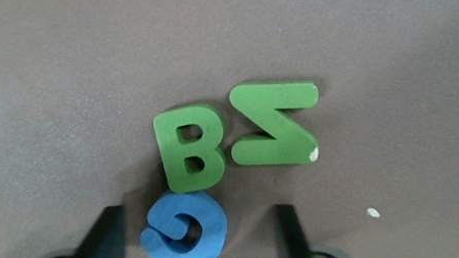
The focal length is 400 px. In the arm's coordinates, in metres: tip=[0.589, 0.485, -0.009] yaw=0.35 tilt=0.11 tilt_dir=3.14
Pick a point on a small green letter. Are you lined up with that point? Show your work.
Small green letter: at (194, 160)
Where the gripper would land: (199, 221)
Gap right in the image ≈ 0.000 m
Gap up in the image ≈ 0.029 m
Image right, in the arm's axes = (cos(yaw), sin(yaw)) = (cos(0.35), sin(0.35)) = (0.939, 0.343)
Image up, in the arm's axes = (-sin(yaw), cos(yaw)) = (-0.343, 0.939)
Move = gap right · image right + gap up · image up = 0.000 · (0.939, 0.343) + 0.029 · (-0.343, 0.939) = (-0.010, 0.027) m
Target = tip + move = (0.589, 0.485) + (-0.010, 0.027) = (0.579, 0.512) m
Distance to move = √((-0.010)² + 0.027²) = 0.029 m
Lined up (within 0.02 m)? 0.029 ≥ 0.02, so no
